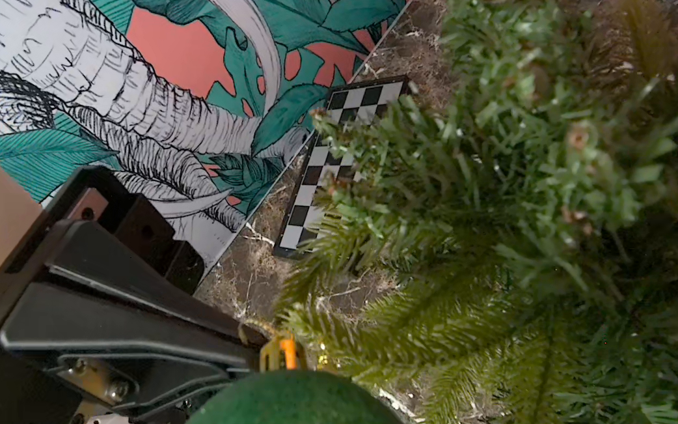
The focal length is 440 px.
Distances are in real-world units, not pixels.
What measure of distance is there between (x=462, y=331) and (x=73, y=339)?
12.8 centimetres

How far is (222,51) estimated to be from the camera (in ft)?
2.157

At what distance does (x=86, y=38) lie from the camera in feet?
1.769

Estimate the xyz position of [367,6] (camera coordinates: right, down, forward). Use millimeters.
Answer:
(46, -333, 779)

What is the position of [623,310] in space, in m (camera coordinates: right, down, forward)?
(0.085, 0.028, 0.143)

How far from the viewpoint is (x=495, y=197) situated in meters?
0.151

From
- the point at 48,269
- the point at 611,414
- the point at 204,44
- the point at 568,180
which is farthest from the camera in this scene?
the point at 204,44

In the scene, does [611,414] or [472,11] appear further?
[611,414]

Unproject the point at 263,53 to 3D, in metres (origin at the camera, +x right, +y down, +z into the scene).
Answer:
(-0.125, -0.238, 0.702)

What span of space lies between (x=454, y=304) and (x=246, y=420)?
0.359 feet

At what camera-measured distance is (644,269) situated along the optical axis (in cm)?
13.9

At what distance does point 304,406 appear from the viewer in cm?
7.2

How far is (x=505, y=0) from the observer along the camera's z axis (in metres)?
0.147

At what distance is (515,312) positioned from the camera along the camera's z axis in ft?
0.556

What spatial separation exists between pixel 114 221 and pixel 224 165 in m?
0.601

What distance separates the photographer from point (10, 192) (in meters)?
0.134

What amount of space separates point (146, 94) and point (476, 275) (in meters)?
0.588

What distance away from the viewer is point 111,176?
0.553ft

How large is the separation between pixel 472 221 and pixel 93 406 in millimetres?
148

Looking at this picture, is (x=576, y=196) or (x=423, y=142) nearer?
(x=576, y=196)

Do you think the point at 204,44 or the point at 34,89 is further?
the point at 204,44

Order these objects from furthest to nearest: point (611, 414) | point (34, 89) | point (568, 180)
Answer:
1. point (34, 89)
2. point (611, 414)
3. point (568, 180)
